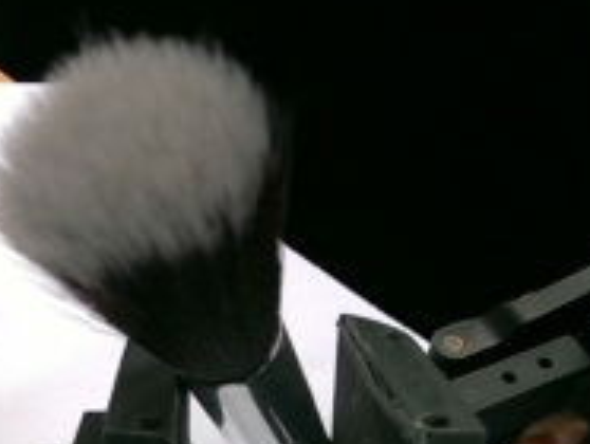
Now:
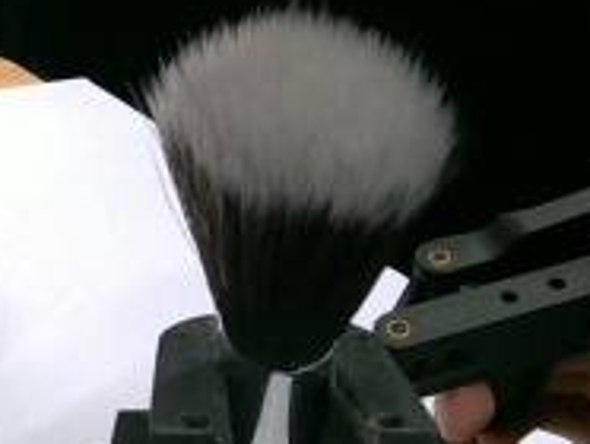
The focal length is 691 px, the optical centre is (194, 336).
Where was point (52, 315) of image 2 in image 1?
[32, 303]
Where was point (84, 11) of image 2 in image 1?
[47, 29]
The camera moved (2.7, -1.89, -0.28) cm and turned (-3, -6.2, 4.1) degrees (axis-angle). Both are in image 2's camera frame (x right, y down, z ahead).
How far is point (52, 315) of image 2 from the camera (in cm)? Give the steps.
In image 1: (32, 303)
Lens distortion: small
Without the rotation = (32, 303) rotated by (3, 6.2, -4.1) degrees = (106, 276)
Parallax in x = 106 - 52 = 54 px
Pixels from centre = 106 - 194 = -88 px
Depth = (focal length × move right - pixels from centre × move ahead) / parallax = (691 × 2.7 - (-88) × (-0.28)) / 54 = (1865.7 - 24.64) / 54 = 1841.06 / 54 = 34.1 cm
